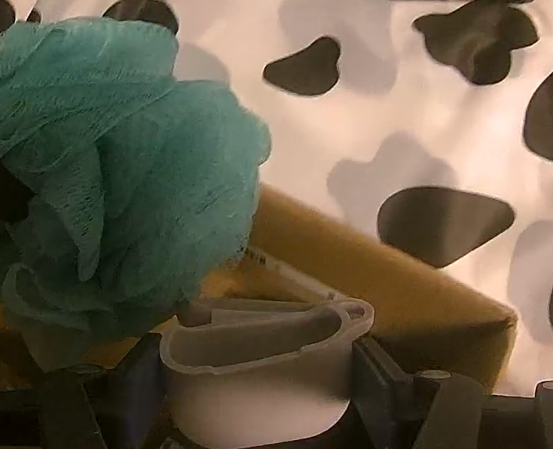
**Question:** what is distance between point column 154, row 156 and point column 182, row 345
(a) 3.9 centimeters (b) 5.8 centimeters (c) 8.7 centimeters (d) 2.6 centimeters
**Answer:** b

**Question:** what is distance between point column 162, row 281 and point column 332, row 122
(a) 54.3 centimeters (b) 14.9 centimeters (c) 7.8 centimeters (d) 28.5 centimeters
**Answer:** b

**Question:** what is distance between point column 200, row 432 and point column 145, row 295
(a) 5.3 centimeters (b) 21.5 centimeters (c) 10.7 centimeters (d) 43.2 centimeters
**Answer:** a

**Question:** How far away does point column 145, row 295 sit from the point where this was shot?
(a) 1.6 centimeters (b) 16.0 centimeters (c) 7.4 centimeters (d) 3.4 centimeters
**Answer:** b

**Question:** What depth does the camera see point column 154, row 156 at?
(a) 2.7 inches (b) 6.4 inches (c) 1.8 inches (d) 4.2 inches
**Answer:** b

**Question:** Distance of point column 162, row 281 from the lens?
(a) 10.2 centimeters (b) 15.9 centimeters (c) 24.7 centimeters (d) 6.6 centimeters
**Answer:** b

